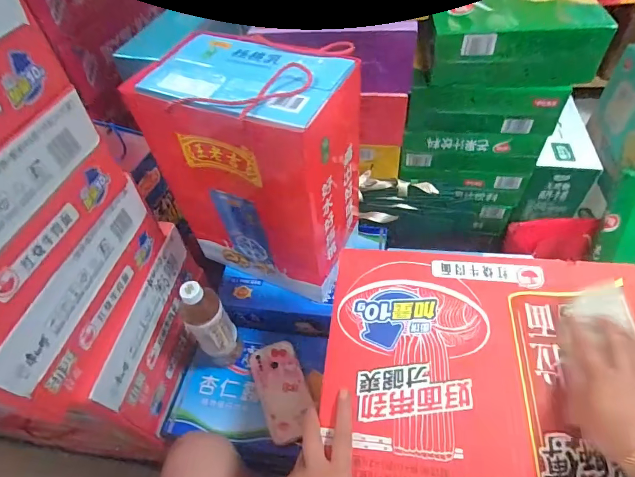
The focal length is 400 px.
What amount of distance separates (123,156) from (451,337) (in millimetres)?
692

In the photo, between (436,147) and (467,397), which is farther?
(436,147)

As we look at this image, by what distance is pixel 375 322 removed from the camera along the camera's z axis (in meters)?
0.503

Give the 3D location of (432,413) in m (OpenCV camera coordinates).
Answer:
(0.125, 0.190, 0.430)

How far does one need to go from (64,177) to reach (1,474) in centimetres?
129.8

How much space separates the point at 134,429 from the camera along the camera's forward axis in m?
0.613

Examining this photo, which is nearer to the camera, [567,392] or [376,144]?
[567,392]

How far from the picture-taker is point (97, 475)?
55.19 inches

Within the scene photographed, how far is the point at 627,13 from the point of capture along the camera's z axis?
1.502 meters

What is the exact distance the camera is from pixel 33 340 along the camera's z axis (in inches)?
17.10

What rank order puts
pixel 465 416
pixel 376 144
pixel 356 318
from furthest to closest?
1. pixel 376 144
2. pixel 356 318
3. pixel 465 416

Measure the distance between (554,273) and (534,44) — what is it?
0.361 meters

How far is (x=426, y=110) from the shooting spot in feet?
2.364

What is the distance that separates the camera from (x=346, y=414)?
434 millimetres

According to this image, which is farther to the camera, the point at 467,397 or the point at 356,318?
the point at 356,318

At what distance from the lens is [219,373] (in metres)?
0.710

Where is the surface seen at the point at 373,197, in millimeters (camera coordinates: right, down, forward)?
(117, -87, 832)

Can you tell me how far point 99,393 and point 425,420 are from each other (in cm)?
41.2

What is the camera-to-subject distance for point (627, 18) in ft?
4.941

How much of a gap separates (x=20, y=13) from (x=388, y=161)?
2.027ft

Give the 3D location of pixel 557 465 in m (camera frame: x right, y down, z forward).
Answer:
(0.236, 0.224, 0.389)

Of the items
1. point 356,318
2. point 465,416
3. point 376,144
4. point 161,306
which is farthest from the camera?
point 376,144

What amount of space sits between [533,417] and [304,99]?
0.432m
